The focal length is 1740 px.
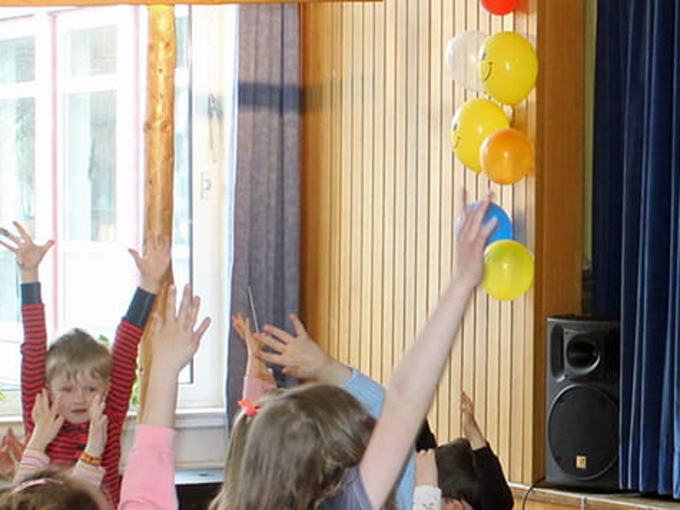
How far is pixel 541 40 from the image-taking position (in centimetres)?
625

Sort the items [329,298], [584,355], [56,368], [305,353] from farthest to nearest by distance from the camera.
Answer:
[329,298] > [584,355] > [56,368] > [305,353]

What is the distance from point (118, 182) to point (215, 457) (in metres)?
1.26

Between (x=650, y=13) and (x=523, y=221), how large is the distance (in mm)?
862

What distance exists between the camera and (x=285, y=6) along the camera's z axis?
7476 millimetres

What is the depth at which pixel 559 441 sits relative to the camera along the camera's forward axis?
607cm

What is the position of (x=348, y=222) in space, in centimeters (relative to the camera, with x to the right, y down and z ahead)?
(4, -13, 725)

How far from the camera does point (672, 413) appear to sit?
5.76 meters

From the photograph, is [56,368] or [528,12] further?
[528,12]

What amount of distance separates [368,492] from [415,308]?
4555 millimetres

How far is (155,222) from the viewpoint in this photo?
6131mm

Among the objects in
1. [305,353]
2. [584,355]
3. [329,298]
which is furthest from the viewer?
[329,298]

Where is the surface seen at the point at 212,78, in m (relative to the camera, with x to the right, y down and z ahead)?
(-0.55, -0.76, 7.60)

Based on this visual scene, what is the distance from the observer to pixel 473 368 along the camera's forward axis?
653 cm

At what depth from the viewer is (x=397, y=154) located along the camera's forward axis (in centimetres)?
690

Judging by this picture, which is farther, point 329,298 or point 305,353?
point 329,298

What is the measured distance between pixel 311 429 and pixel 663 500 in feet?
12.4

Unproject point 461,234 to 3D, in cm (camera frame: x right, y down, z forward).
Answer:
(16, -3, 226)

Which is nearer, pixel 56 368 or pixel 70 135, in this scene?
pixel 56 368

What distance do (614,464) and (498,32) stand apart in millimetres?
1616

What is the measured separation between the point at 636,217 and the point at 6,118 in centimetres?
287

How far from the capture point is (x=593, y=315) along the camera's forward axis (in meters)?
6.28

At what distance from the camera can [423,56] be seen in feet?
22.1
